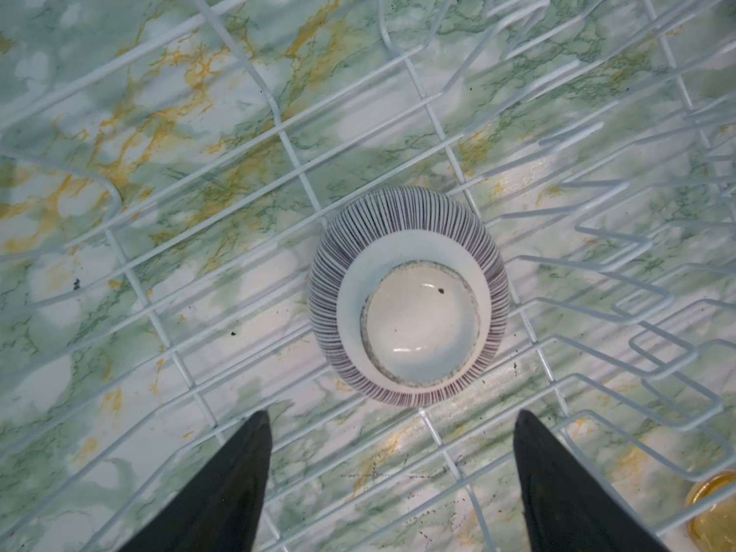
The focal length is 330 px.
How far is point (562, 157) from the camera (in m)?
0.222
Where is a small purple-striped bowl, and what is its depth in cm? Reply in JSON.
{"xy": [407, 282], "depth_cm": 13.5}
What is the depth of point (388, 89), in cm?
21.3
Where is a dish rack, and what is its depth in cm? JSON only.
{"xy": [602, 99], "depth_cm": 22.2}
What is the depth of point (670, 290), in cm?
23.2
